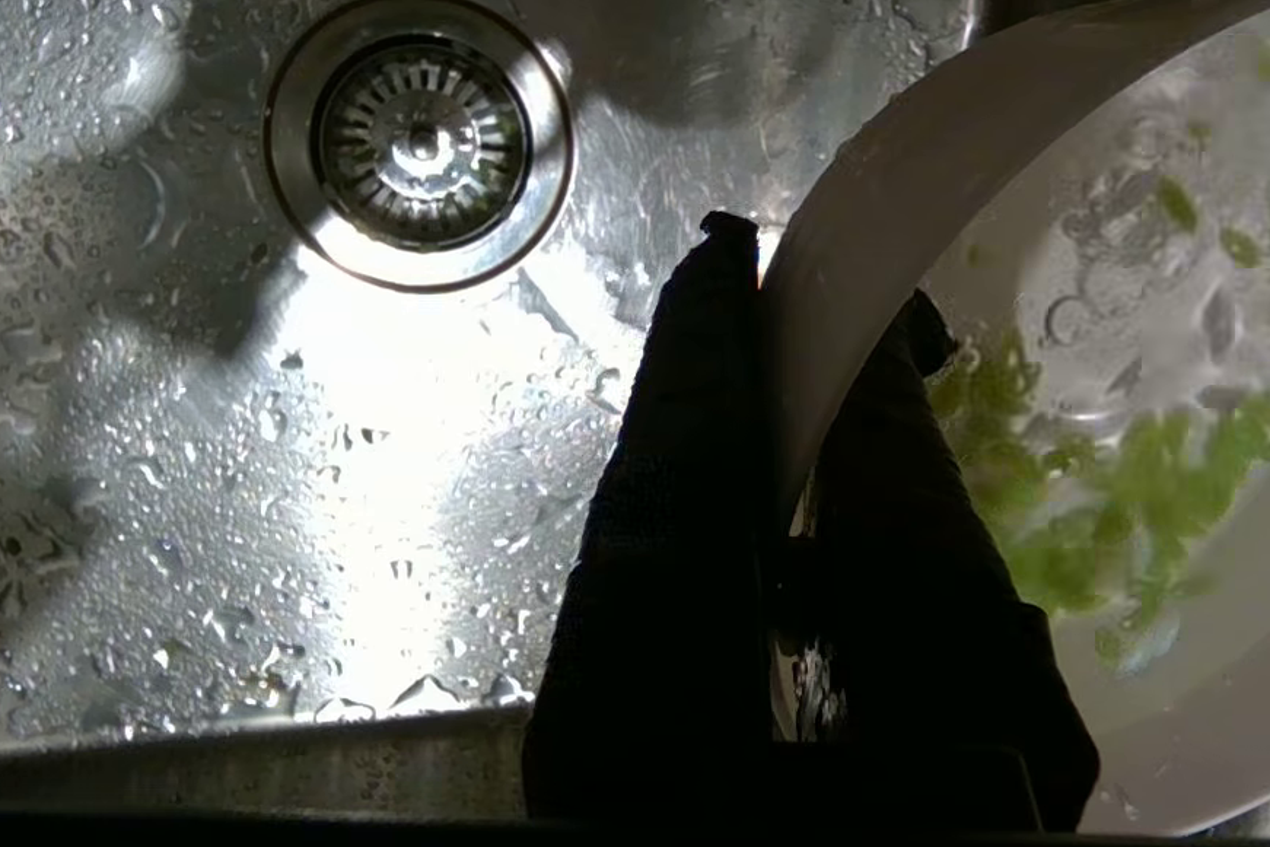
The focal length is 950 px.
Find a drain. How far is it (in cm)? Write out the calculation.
Position in the image: (419, 139)
Opposite edges: (267, 140), (569, 140)
Apparent span = 569 - 267 = 302 px
True span ≈ 12.1 cm
Distance from the camera = focal length × true span / apparent span = 950 × 12.1 / 302 = 38.1 cm
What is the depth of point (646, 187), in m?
0.42
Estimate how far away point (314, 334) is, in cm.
40.3
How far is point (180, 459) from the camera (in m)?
0.40
